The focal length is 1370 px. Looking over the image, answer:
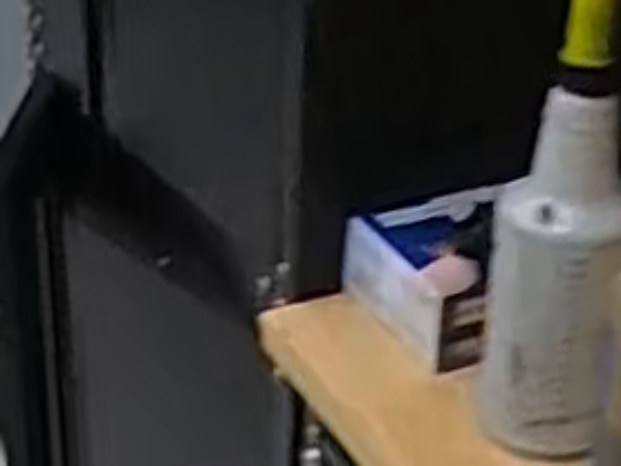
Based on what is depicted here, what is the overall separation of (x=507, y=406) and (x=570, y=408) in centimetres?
4.5

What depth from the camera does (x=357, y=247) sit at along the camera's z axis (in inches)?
38.19

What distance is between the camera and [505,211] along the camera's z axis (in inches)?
31.16

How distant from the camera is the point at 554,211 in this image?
76.6cm

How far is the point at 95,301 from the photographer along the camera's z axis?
4.447 ft

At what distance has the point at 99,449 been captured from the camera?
1505 millimetres

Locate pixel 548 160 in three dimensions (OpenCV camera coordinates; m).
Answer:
(0.137, -0.042, 0.778)

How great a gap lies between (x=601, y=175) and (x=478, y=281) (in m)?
0.148

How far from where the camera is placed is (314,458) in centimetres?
100.5

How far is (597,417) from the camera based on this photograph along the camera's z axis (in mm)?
790

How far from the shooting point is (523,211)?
78.3 cm

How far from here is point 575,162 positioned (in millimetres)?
765

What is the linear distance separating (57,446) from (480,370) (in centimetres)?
81.9

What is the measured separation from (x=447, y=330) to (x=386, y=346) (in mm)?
43

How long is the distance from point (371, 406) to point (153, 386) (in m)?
0.528

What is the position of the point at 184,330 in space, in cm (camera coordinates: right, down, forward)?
(-11.3, 8.9, 127.4)

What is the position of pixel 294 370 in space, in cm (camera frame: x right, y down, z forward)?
(-1.1, 10.1, 100.7)
